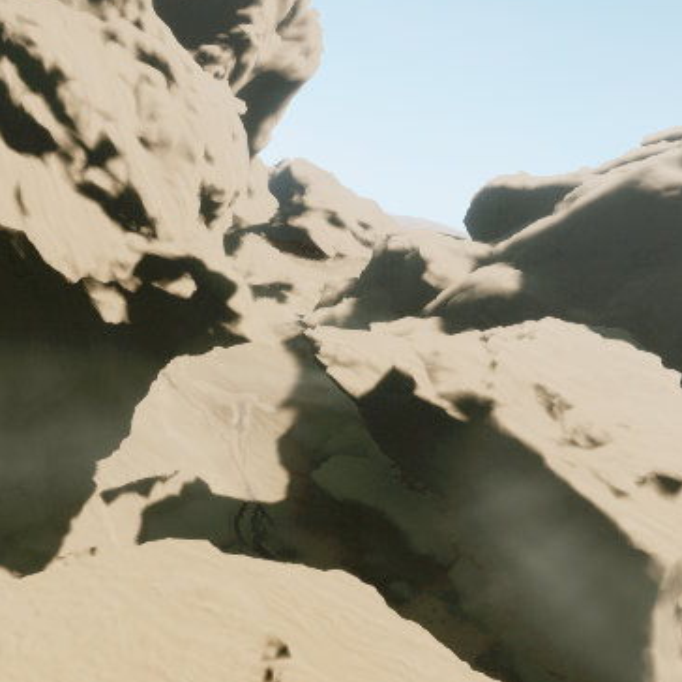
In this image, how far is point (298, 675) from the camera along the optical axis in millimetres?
18836

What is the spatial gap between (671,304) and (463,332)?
2190 cm

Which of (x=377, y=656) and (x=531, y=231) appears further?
(x=531, y=231)

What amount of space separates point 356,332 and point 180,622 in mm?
39809

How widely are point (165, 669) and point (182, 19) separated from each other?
198 feet

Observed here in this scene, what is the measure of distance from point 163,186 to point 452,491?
32254 millimetres

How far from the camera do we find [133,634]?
21188 mm

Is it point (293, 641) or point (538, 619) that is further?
point (538, 619)

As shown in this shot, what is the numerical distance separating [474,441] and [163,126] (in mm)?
32705

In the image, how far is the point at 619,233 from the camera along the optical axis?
2780 inches

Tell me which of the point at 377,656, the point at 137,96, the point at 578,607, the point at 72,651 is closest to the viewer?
the point at 72,651

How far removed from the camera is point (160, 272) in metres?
40.1

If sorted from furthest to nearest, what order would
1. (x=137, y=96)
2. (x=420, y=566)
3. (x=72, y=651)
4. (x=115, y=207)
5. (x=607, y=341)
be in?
(x=607, y=341) > (x=420, y=566) > (x=137, y=96) > (x=115, y=207) > (x=72, y=651)

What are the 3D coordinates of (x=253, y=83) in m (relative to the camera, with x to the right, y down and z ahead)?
(-10.97, -31.94, 72.33)

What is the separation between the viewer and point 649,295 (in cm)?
6605

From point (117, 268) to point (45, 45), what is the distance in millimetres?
16917

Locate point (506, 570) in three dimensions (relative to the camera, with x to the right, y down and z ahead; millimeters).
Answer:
(10934, 15310, 41810)

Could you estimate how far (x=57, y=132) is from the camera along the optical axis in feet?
126

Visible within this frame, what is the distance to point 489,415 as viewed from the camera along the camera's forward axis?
44.5 metres

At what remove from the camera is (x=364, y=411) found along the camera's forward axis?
5295 centimetres

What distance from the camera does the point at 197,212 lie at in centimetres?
4728

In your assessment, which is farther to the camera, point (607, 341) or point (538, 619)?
point (607, 341)

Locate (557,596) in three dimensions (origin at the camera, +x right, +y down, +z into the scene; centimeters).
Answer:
(1288, 1534, 3788)
